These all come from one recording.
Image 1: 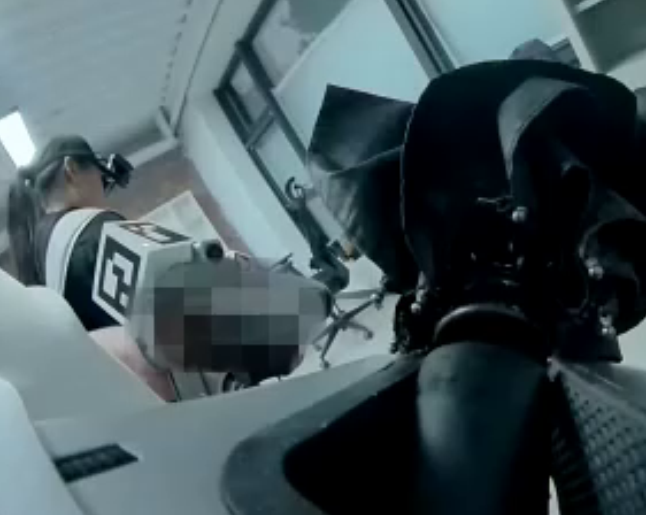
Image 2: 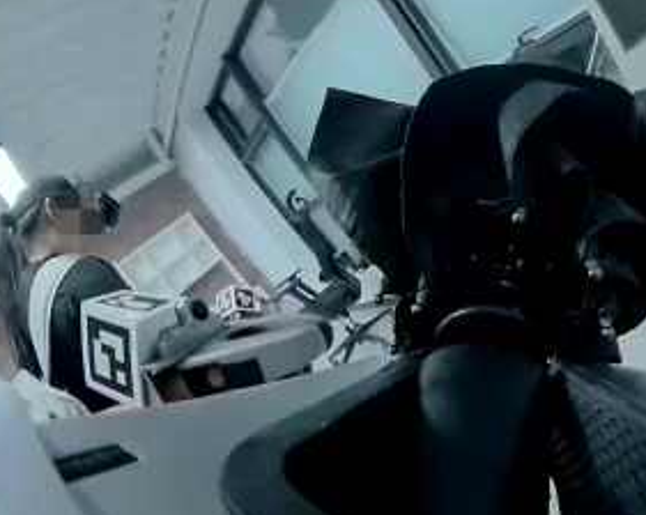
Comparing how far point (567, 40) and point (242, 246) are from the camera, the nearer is point (567, 40).
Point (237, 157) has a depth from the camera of 148 inches.
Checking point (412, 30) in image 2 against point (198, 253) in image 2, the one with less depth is point (412, 30) in image 2.
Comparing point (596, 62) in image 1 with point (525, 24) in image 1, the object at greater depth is point (525, 24) in image 1.
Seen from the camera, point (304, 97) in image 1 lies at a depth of 110 inches.
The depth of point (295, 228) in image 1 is 155 inches.
